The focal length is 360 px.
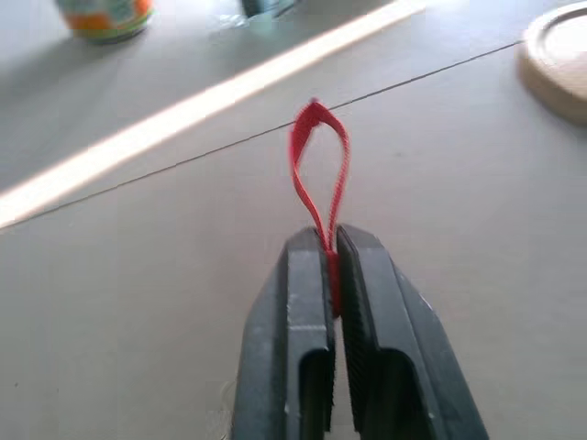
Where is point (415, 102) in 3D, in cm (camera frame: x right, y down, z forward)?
(6.7, -6.5, 19.8)

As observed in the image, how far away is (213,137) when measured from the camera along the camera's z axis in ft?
0.635

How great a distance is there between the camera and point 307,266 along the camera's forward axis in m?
0.075

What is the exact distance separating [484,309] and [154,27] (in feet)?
0.989

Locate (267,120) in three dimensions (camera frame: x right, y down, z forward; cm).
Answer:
(-1.4, -5.5, 19.7)

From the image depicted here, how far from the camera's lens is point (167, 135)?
199 mm

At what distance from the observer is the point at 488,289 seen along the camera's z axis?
12.7 centimetres

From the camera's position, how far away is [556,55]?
0.194 metres

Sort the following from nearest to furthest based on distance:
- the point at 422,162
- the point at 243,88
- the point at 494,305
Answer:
the point at 494,305, the point at 422,162, the point at 243,88

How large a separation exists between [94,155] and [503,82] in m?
0.228

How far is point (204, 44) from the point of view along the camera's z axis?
0.846 ft

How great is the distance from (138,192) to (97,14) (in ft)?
0.557

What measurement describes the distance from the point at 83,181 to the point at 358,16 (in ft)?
0.696

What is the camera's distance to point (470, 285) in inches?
5.05

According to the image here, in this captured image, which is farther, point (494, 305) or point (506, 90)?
point (506, 90)

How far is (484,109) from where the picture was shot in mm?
189

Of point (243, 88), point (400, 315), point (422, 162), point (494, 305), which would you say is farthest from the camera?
point (243, 88)

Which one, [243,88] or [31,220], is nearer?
[31,220]

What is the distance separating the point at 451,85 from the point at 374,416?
0.193m

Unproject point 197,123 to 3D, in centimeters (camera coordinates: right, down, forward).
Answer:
(-5.3, -5.5, 20.3)

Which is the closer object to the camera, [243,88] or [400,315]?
[400,315]

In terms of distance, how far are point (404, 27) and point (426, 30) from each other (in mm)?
14

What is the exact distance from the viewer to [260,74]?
226 millimetres
